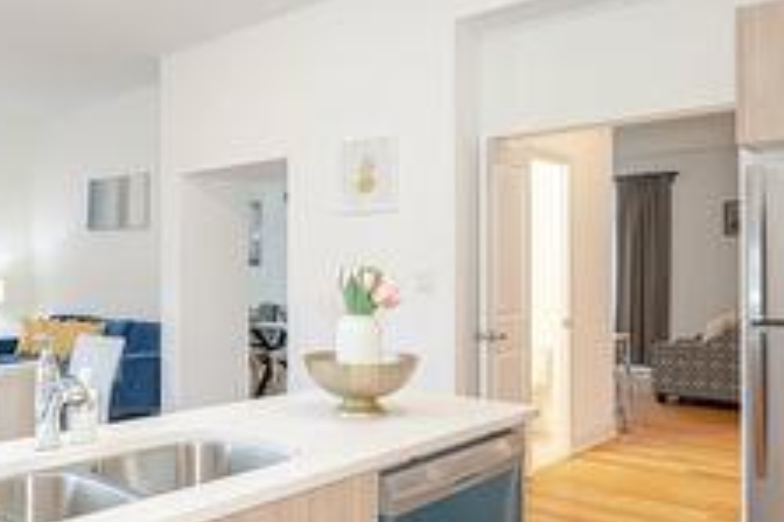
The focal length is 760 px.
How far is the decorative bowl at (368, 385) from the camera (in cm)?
195.7
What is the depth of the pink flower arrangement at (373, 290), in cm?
202.0
